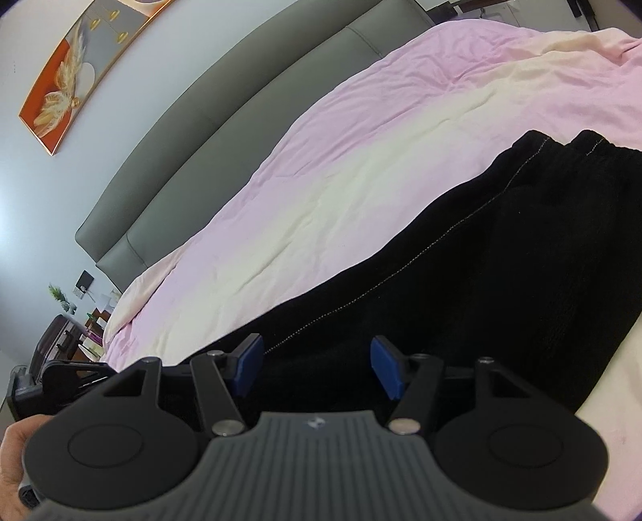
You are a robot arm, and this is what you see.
Who's farther from the camera here, pixel (126, 251) or pixel (203, 124)? pixel (126, 251)
From the camera, how far is pixel (228, 474)? A rough figure will do. approx. 4 centimetres
Out of pixel (103, 176) and pixel (85, 325), which is closer in? pixel (103, 176)
Say the depth of pixel (126, 138). A rough figure will do. approx. 108 centimetres
